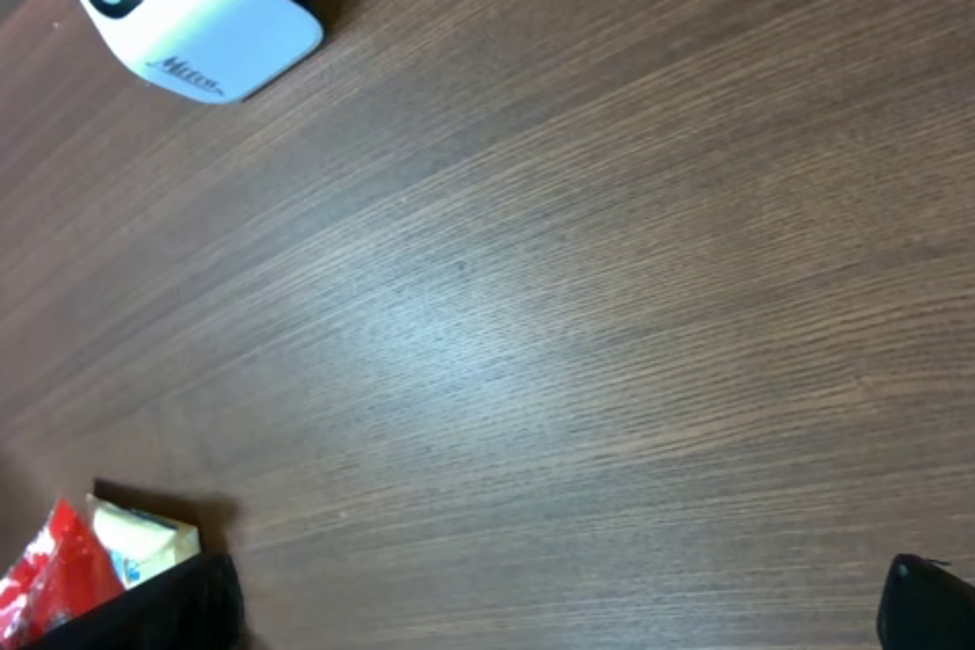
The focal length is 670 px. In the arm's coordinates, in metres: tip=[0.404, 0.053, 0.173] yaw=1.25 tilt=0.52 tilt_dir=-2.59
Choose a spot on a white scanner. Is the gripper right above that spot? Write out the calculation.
White scanner: at (208, 31)
Where the gripper would land: (748, 387)
Offset right in the image ≈ -0.234 m
Offset up in the image ≈ 0.152 m
Image right, in the arm's axes = (cos(yaw), sin(yaw)) = (cos(1.25), sin(1.25)) = (0.315, 0.949)
Image up, in the arm's axes = (-sin(yaw), cos(yaw)) = (-0.949, 0.315)
Move = offset right · image right + offset up · image up = -0.234 · (0.315, 0.949) + 0.152 · (-0.949, 0.315) = (-0.218, -0.174) m
New position = tip + move = (0.404, 0.053) + (-0.218, -0.174) = (0.186, -0.121) m
Distance to move = √((-0.218)² + (-0.174)²) = 0.279 m
Lined up (within 0.02 m)? 0.279 ≥ 0.02, so no
